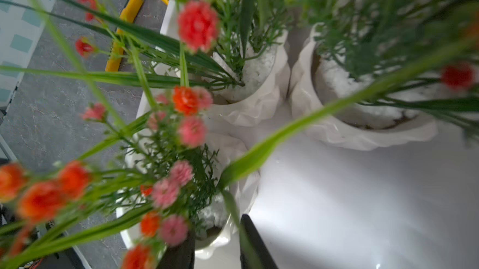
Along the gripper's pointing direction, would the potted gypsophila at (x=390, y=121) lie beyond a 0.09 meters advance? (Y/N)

N

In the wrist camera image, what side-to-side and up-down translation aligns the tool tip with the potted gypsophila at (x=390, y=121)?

0.107 meters right and 0.040 meters up, roughly.

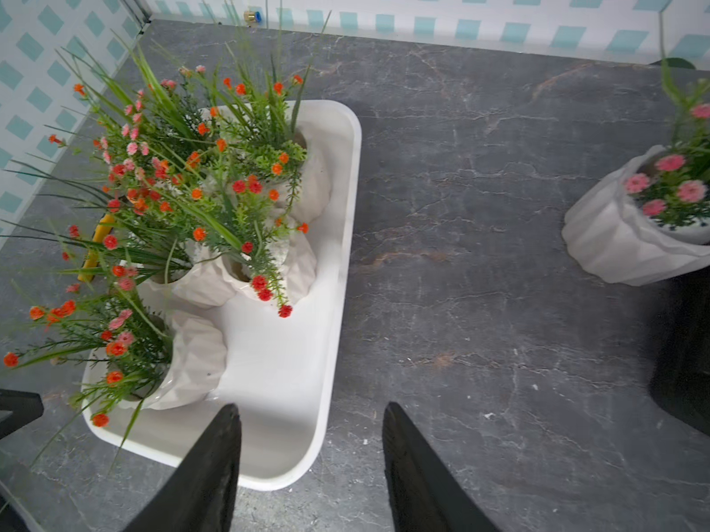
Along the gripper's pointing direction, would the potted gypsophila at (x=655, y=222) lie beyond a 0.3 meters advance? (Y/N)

N

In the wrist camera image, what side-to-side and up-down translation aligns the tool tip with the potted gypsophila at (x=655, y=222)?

0.246 meters right and 0.014 meters up, roughly.

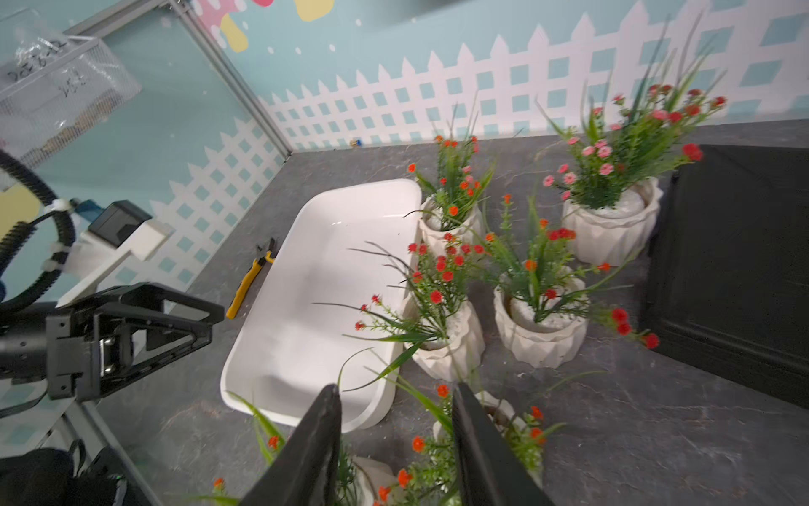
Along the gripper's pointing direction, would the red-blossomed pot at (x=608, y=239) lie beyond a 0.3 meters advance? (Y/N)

N

